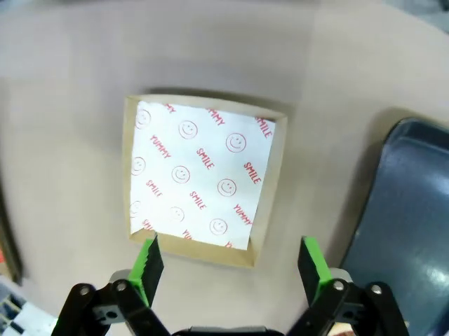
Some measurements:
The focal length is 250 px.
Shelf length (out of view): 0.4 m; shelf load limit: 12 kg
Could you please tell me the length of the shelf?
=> 0.4 m
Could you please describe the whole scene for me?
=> A robot gripper with black fingers and bright green pads is held above a pale, light-coloured surface. Below it is a square, shallow cardboard box or tray lined with white paper printed with red smiley faces and the word "SMILE". A dark, glossy tray-like object is partly visible on the right.
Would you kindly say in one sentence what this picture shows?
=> It shows a view from above of a gripper over a pale surface, with a paper-lined square cardboard box in the middle and a dark tray-like object to the right.
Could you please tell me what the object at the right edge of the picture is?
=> A dark, shiny tray-like object
Across, is the empty box located at (197, 250) bigger than 300 mm? (yes/no)
=> No.
What's the distance to the empty box located at (197, 250) from the camera position? Use millimeters.
=> 244 mm.
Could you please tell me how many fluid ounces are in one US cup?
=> There are 8 US fluid ounces in one US cup.
